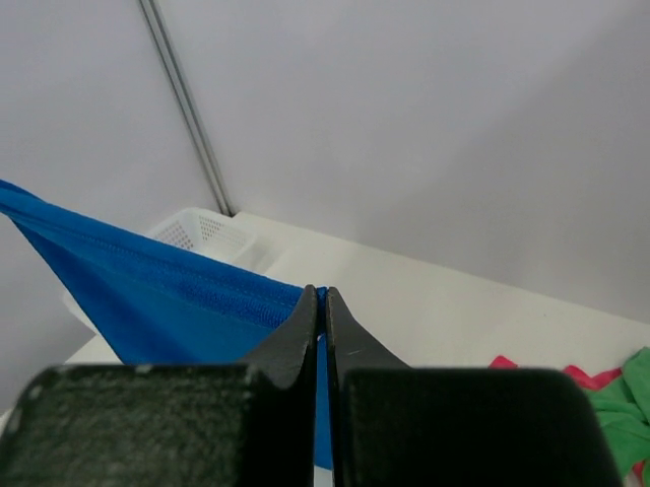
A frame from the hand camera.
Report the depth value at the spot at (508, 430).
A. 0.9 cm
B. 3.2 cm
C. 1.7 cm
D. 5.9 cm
B
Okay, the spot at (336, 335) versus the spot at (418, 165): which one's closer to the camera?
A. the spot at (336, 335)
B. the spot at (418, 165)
A
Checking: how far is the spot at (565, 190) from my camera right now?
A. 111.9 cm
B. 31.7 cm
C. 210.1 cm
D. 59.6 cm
D
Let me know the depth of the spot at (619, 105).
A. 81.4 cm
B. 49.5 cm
B
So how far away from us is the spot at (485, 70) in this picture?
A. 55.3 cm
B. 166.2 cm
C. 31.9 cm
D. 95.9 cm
A
